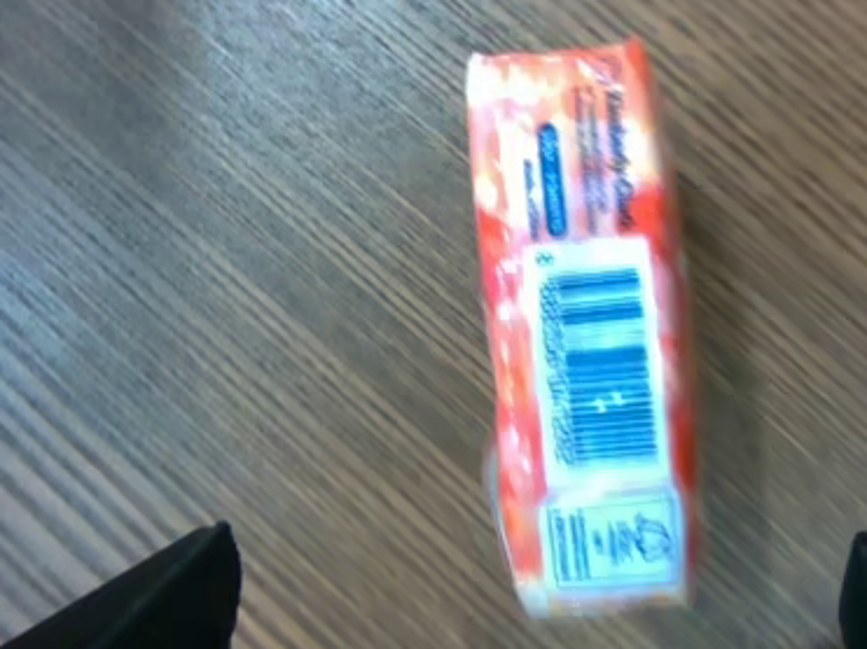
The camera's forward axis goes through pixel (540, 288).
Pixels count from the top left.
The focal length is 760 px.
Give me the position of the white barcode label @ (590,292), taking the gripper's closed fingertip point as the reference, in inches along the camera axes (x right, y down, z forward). (0.3, -1.4, 0.1)
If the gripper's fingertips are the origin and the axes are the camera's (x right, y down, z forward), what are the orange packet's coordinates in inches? (0.3, -0.4, 0.1)
